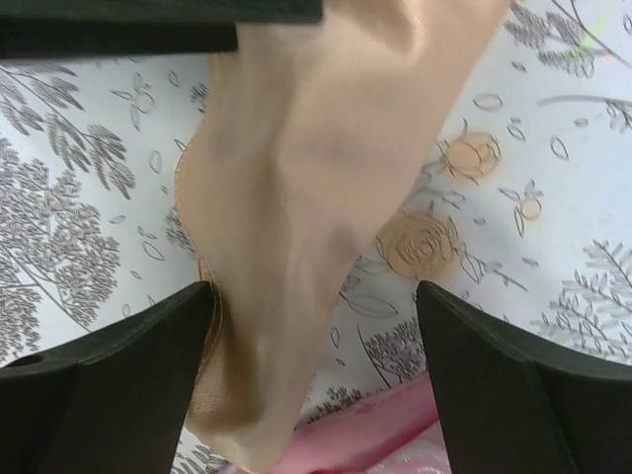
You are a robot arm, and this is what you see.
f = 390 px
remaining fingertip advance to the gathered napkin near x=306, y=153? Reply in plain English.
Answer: 8 millimetres.
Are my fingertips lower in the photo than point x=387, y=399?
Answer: No.
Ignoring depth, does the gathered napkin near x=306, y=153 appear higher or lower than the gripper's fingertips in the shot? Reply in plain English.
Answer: The gathered napkin near x=306, y=153 is higher in the shot.
